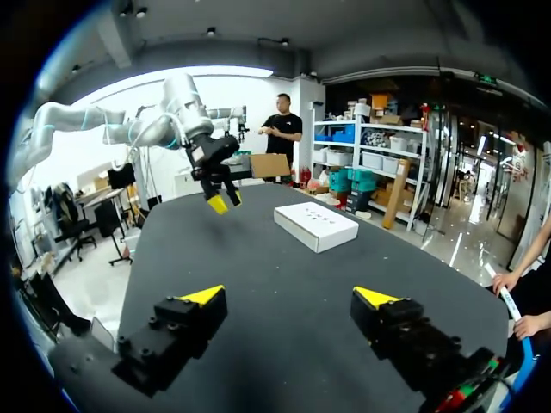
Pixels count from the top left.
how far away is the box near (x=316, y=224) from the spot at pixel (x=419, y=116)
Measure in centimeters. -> 240 cm
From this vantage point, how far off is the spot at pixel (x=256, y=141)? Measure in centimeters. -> 331 cm
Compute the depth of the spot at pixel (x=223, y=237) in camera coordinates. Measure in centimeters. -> 46 cm
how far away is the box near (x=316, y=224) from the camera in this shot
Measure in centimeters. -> 45 cm
